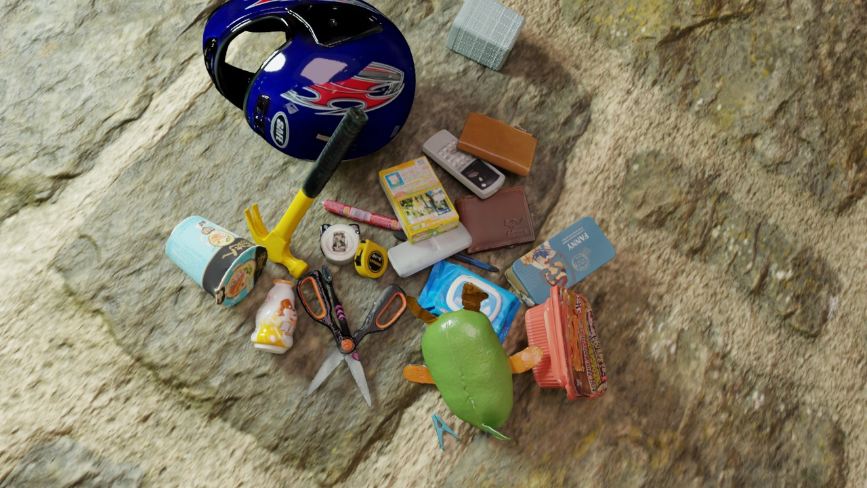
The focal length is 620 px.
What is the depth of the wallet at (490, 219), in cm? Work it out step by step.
Edge pixels: (459, 220), (528, 206)
Physical size parallel to the image plane ≈ 11.9 cm
Size in pixels = √((528 - 459)² + (220 - 206)²) = 70 px
Depth = focal length · physical size / size in pixels = 620 · 11.9 / 70 = 105.4 cm
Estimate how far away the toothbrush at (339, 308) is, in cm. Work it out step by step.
Edge pixels: (321, 267), (355, 359)
Physical size parallel to the image plane ≈ 15.5 cm
Size in pixels = √((355 - 321)² + (359 - 267)²) = 98 px
Depth = focal length · physical size / size in pixels = 620 · 15.5 / 98 = 98.1 cm
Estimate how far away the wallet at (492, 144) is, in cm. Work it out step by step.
Edge pixels: (462, 128), (533, 158)
Physical size parallel to the image plane ≈ 13.2 cm
Size in pixels = √((533 - 462)² + (158 - 128)²) = 77 px
Depth = focal length · physical size / size in pixels = 620 · 13.2 / 77 = 106.3 cm
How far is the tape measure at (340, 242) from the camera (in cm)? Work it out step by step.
Edge pixels: (340, 224), (340, 266)
Physical size parallel to the image plane ≈ 6.8 cm
Size in pixels = 266 - 224 = 42 px
Depth = focal length · physical size / size in pixels = 620 · 6.8 / 42 = 100.4 cm
